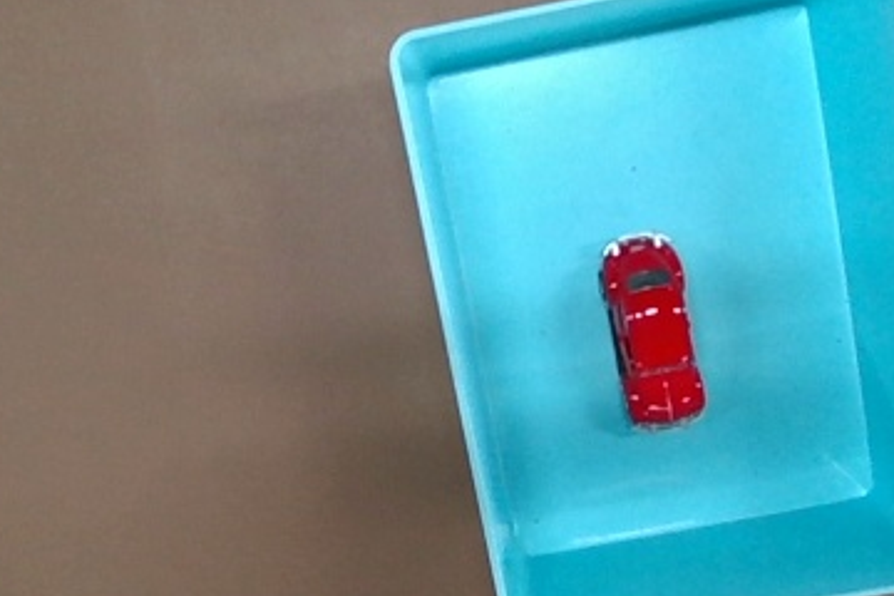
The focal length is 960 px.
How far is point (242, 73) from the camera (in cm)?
55.4
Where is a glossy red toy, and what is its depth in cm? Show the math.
Position in the image: (641, 274)
Opposite edges: (634, 234), (668, 425)
Span in pixels = sqrt((668 - 634)**2 + (425 - 234)**2) = 194 px
Actual span ~ 11.0 cm
Depth = focal length * actual span / span in pixels = 960 * 11.0 / 194 = 54.4 cm
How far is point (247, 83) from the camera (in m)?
0.555
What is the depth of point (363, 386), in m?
0.578
